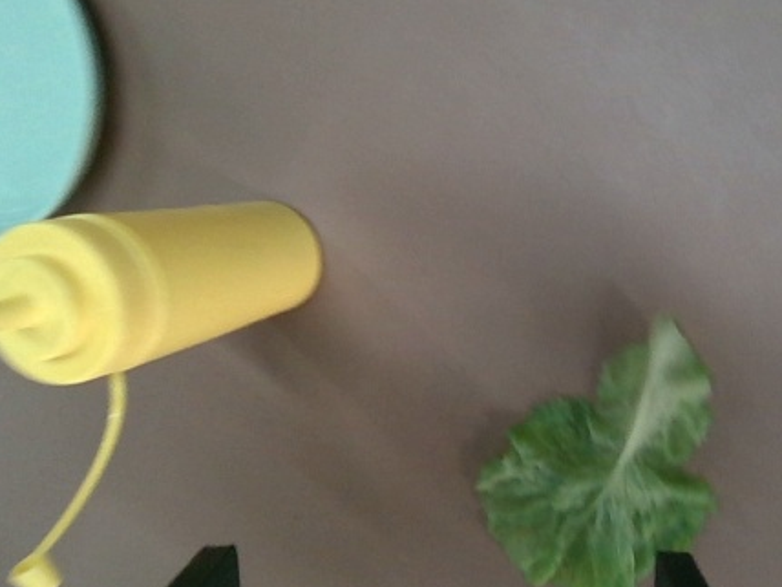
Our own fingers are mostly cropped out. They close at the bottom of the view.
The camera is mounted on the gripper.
fingertip-to-leaf lateral offset ... 6.1 centimeters to the right
the leaf axial distance ahead of gripper ... 20.3 centimeters
